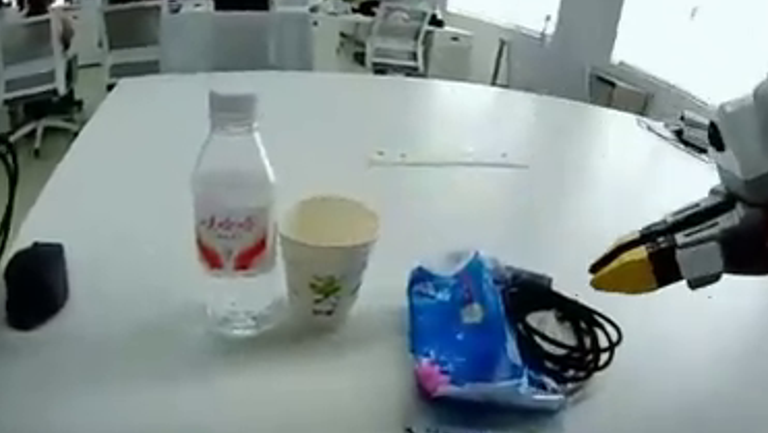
1. What distance is there between the blue packet @ (x=460, y=336) and the black mouse @ (x=38, y=268)?
342 millimetres
2. Tell me the actual length of the paper cup @ (x=328, y=233).
96 millimetres
3. How much is the width of the paper cup @ (x=328, y=233)?
56 millimetres
4. What's the depth to the blue packet @ (x=460, y=336)?
306 millimetres
